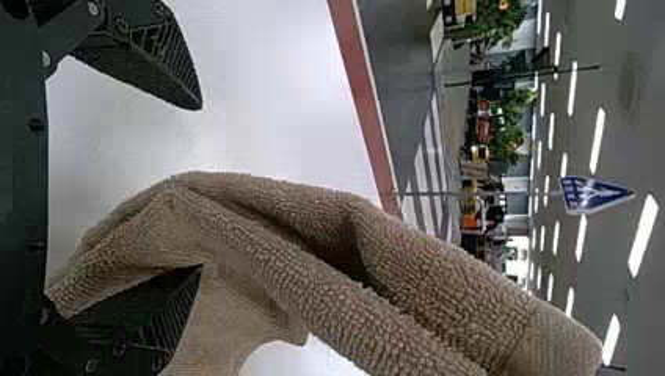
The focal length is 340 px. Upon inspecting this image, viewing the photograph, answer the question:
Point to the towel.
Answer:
(297, 242)

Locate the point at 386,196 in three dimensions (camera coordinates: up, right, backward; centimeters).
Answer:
(-10.7, 56.9, -359.9)

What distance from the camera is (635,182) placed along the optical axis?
4.489 metres

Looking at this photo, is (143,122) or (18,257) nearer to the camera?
(18,257)

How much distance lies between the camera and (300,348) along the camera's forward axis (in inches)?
14.78

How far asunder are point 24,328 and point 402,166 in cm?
411.4

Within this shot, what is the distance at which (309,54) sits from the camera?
15.79 inches

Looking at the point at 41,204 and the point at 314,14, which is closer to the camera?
the point at 41,204

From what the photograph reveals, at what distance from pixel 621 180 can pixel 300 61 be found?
627.5 cm

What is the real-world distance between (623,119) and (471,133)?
4.331 m

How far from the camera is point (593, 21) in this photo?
6.044 metres

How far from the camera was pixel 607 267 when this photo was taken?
541.9 centimetres

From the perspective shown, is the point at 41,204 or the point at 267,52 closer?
the point at 41,204

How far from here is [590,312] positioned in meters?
6.269

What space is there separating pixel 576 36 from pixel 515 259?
5.366 meters

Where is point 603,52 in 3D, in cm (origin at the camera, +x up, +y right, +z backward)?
(223.8, 450.2, -559.8)

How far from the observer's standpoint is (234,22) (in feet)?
0.940

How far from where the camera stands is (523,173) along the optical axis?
9114mm
